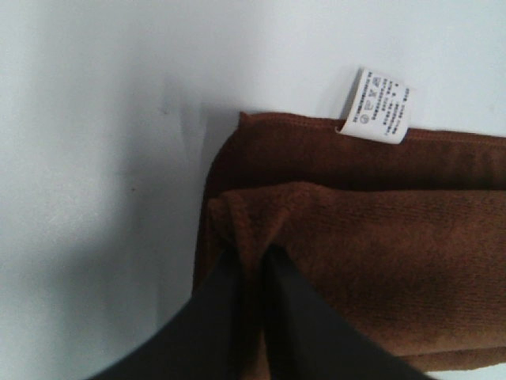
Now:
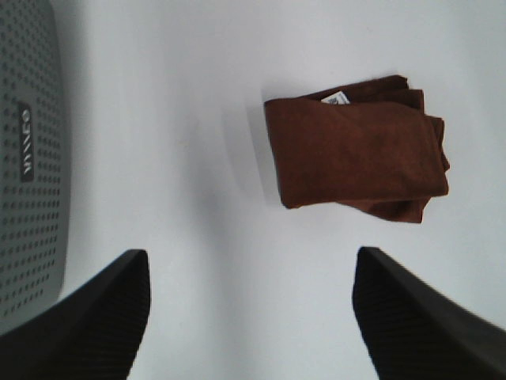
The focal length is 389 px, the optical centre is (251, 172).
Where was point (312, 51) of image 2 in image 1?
[473, 46]
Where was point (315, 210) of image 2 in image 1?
out of view
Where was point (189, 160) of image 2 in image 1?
[140, 218]
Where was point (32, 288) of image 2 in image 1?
out of view
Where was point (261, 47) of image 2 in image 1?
out of view
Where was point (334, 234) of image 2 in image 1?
out of view
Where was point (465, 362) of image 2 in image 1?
on the gripper
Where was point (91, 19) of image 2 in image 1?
out of view
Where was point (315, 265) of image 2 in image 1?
out of view
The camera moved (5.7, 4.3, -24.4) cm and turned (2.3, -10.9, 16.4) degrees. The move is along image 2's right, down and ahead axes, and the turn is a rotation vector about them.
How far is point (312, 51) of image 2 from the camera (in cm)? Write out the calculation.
In image 1: (473, 46)
Lens distortion: small
With the camera's turn undone = (473, 46) rotated by (-2.3, 10.9, -16.4) degrees = (528, -27)
Parallax in x = 528 - 312 = 216 px
Pixels from centre = 528 - 251 = 277 px
Depth = (focal length * move right - pixels from centre * move ahead) / parallax = (389 * 5.7 - 277 * (-24.4)) / 216 = (2217.3 - (-6758.8)) / 216 = 8976.1 / 216 = 41.6 cm
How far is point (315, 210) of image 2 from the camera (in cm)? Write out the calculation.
In image 1: out of view, so can't triangulate
Estimated depth ≈ 40.9 cm
